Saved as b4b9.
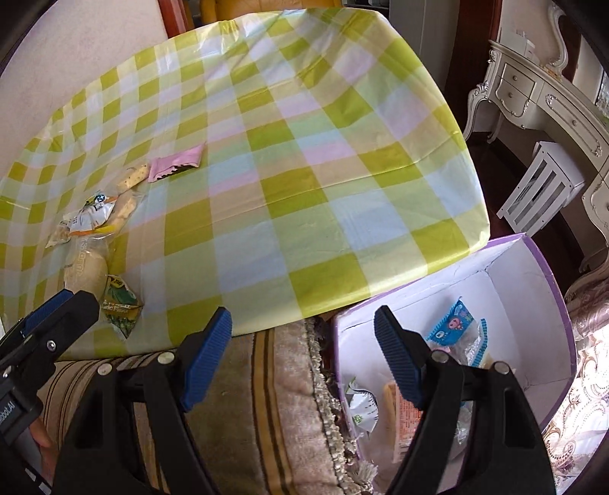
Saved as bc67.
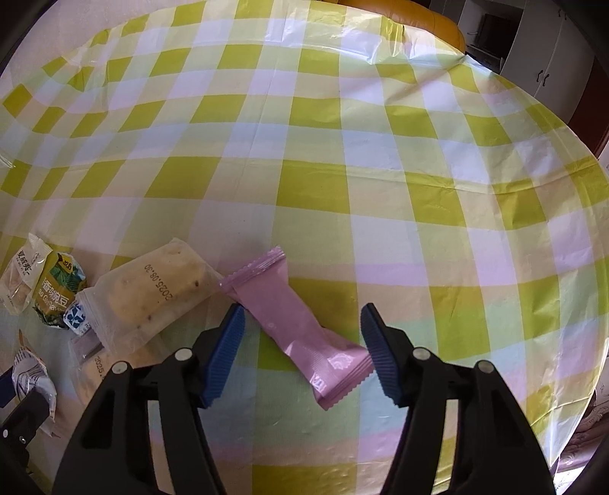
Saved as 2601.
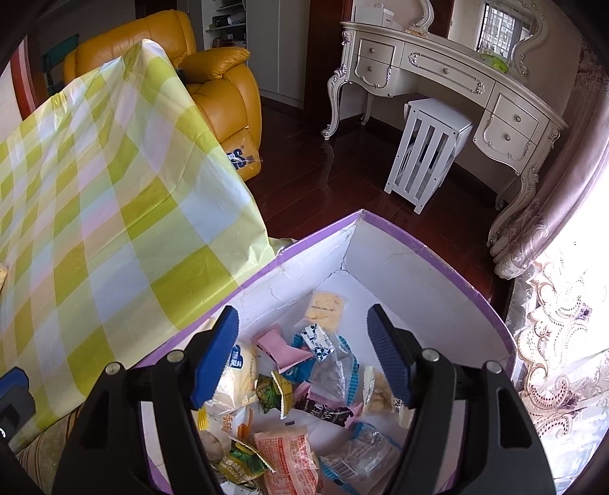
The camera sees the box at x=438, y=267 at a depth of twenty-one centimetres.
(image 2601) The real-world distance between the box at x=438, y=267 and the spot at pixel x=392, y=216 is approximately eighty-nine centimetres.
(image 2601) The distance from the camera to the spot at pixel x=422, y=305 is twenty-four centimetres.
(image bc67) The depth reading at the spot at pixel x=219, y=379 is seven centimetres.
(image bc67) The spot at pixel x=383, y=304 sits fourteen centimetres from the camera.
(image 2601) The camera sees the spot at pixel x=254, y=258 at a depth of seventeen centimetres.
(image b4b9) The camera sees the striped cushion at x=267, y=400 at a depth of twelve centimetres.
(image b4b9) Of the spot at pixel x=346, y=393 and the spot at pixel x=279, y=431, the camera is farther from the spot at pixel x=346, y=393.
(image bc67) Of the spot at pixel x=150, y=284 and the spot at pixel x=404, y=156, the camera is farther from the spot at pixel x=404, y=156.
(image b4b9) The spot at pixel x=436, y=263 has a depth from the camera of eighteen centimetres.
